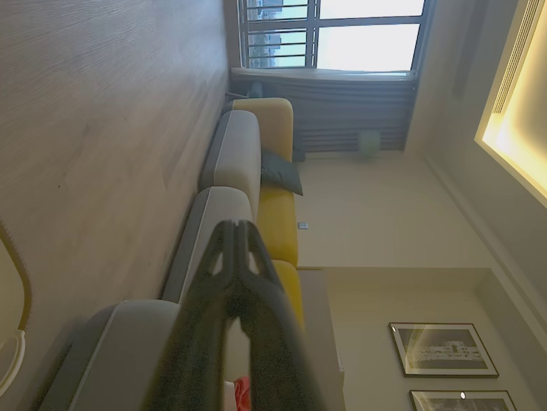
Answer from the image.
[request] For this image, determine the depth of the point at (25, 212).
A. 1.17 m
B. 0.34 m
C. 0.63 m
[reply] C. 0.63 m
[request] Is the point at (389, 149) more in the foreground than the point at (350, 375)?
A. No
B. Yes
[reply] A. No
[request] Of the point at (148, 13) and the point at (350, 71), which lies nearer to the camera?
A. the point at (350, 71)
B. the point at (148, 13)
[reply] B. the point at (148, 13)
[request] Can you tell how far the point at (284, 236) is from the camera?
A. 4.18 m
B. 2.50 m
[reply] B. 2.50 m
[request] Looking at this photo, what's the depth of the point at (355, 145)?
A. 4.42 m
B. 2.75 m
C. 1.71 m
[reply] A. 4.42 m
